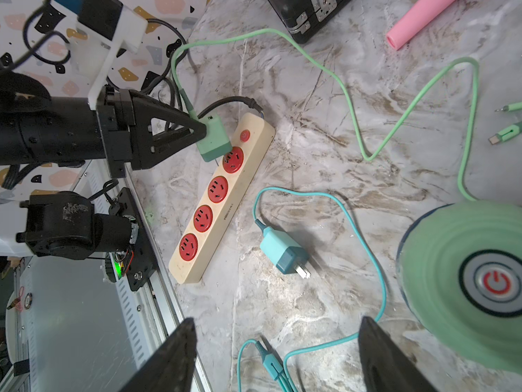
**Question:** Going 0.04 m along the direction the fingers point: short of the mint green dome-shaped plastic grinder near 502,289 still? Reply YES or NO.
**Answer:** NO

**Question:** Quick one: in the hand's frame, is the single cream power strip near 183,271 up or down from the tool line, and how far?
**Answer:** 0.153 m down

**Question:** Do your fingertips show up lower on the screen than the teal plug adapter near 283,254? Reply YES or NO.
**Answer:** YES

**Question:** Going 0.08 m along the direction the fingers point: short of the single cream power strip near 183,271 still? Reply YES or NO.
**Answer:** YES

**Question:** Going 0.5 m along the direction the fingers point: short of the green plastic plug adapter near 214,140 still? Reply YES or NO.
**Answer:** NO

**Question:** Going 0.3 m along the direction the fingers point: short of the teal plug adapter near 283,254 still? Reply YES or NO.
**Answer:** NO

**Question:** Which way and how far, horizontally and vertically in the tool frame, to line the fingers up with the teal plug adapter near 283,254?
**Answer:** 0.004 m right, 0.074 m down

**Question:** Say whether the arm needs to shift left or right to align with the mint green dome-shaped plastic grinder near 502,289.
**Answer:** right

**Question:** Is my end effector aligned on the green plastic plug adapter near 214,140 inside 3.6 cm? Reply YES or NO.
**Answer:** NO

